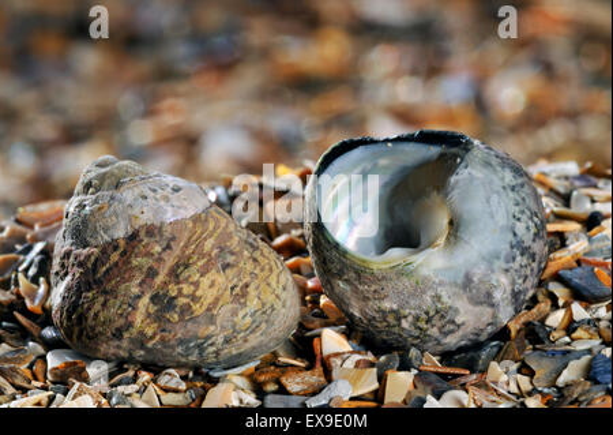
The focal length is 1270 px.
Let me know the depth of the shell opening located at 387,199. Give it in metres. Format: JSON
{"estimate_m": 0.134}
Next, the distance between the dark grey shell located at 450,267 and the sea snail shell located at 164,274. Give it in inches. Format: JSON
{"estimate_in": 1.1}
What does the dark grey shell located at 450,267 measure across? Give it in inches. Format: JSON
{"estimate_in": 0.8}
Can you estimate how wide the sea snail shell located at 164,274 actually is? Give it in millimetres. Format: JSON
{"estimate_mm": 24}
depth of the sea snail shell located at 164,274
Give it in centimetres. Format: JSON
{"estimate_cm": 11.9}
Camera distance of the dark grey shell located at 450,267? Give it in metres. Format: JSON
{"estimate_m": 0.118}
